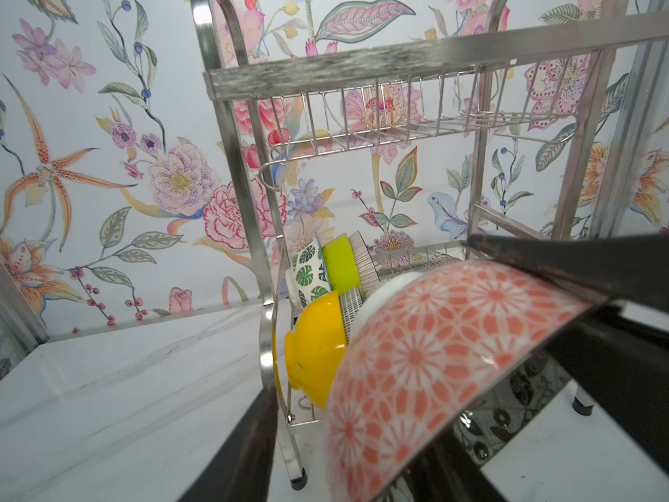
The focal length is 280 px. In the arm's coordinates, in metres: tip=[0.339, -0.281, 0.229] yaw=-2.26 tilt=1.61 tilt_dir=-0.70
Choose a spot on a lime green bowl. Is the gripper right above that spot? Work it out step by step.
Lime green bowl: at (341, 265)
Where the gripper would land: (338, 407)
Gap right in the image ≈ -0.004 m
Gap up in the image ≈ 0.248 m
Image right, in the arm's axes = (cos(yaw), sin(yaw)) = (cos(-2.26), sin(-2.26)) = (-0.636, -0.772)
Image up, in the arm's axes = (-sin(yaw), cos(yaw)) = (0.772, -0.636)
Move = gap right · image right + gap up · image up = -0.004 · (-0.636, -0.772) + 0.248 · (0.772, -0.636) = (0.194, -0.155) m
Target = tip + move = (0.339, -0.281) + (0.194, -0.155) = (0.533, -0.436) m
Distance to move = √(0.194² + (-0.155)²) = 0.248 m
Lined up (within 0.02 m)? 0.248 ≥ 0.02, so no
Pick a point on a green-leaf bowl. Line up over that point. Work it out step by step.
Green-leaf bowl: at (306, 274)
Where the gripper would land: (338, 407)
Gap right in the image ≈ -0.047 m
Gap up in the image ≈ 0.239 m
Image right, in the arm's axes = (cos(yaw), sin(yaw)) = (cos(-2.26), sin(-2.26)) = (-0.636, -0.772)
Image up, in the arm's axes = (-sin(yaw), cos(yaw)) = (0.772, -0.636)
Move = gap right · image right + gap up · image up = -0.047 · (-0.636, -0.772) + 0.239 · (0.772, -0.636) = (0.214, -0.116) m
Target = tip + move = (0.339, -0.281) + (0.214, -0.116) = (0.553, -0.397) m
Distance to move = √(0.214² + (-0.116)²) = 0.243 m
Already lined up (within 0.02 m)? 0.243 ≥ 0.02, so no
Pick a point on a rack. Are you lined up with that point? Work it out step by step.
Rack: at (421, 57)
Where the gripper would land: (338, 407)
Gap right in the image ≈ 0.054 m
Gap up in the image ≈ 0.106 m
Image right, in the arm's axes = (cos(yaw), sin(yaw)) = (cos(-2.26), sin(-2.26)) = (-0.636, -0.772)
Image up, in the arm's axes = (-sin(yaw), cos(yaw)) = (0.772, -0.636)
Move = gap right · image right + gap up · image up = 0.054 · (-0.636, -0.772) + 0.106 · (0.772, -0.636) = (0.047, -0.109) m
Target = tip + move = (0.339, -0.281) + (0.047, -0.109) = (0.386, -0.390) m
Distance to move = √(0.047² + (-0.109)²) = 0.119 m
Lined up (within 0.02 m)? 0.119 ≥ 0.02, so no
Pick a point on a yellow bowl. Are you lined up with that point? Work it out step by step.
Yellow bowl: at (317, 347)
Where the gripper would land: (338, 407)
Gap right in the image ≈ -0.027 m
Gap up in the image ≈ 0.123 m
Image right, in the arm's axes = (cos(yaw), sin(yaw)) = (cos(-2.26), sin(-2.26)) = (-0.636, -0.772)
Image up, in the arm's axes = (-sin(yaw), cos(yaw)) = (0.772, -0.636)
Move = gap right · image right + gap up · image up = -0.027 · (-0.636, -0.772) + 0.123 · (0.772, -0.636) = (0.112, -0.057) m
Target = tip + move = (0.339, -0.281) + (0.112, -0.057) = (0.451, -0.338) m
Distance to move = √(0.112² + (-0.057)²) = 0.126 m
Lined up (within 0.02 m)? 0.126 ≥ 0.02, so no
